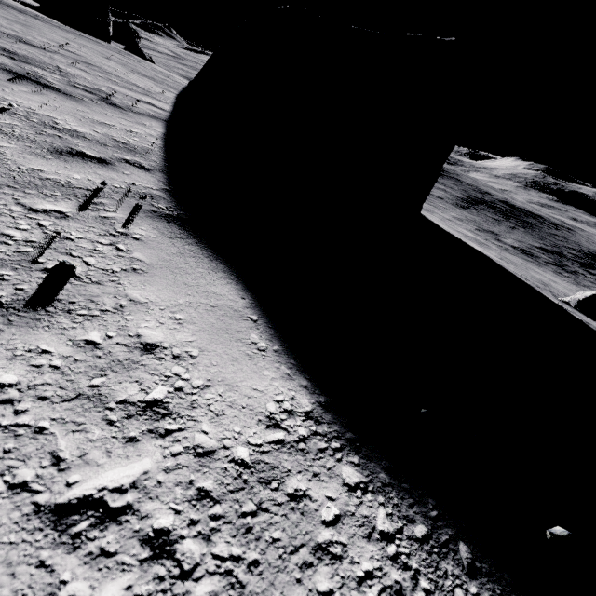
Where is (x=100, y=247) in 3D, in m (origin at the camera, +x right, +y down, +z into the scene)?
(-1.01, -0.26, 1.52)

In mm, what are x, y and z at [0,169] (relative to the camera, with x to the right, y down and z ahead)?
(-1785, -768, 1788)

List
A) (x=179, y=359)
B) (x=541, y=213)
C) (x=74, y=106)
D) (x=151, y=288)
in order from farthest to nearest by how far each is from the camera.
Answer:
(x=541, y=213) → (x=74, y=106) → (x=151, y=288) → (x=179, y=359)

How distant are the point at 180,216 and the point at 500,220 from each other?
177 ft

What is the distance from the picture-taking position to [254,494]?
2.69ft

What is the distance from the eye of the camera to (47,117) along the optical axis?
285 cm

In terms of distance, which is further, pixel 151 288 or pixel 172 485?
pixel 151 288

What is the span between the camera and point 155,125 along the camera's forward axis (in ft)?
14.6

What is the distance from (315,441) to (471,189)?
66844mm

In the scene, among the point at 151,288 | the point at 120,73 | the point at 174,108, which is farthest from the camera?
the point at 120,73

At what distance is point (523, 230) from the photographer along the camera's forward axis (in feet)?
147

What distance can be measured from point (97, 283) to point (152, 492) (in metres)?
0.93

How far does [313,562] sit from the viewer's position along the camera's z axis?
74 centimetres

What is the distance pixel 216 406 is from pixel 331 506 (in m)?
0.47

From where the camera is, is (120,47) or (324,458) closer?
(324,458)

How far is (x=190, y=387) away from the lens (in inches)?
40.5

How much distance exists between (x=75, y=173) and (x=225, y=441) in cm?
225

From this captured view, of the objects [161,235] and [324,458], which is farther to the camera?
[161,235]

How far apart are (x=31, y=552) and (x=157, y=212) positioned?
76.4 inches

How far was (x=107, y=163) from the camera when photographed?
8.20ft

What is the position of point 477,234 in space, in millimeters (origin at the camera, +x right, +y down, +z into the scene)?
(18423, -6556, 30625)

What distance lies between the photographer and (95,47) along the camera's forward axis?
1051 cm

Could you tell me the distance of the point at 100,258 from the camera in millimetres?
1445
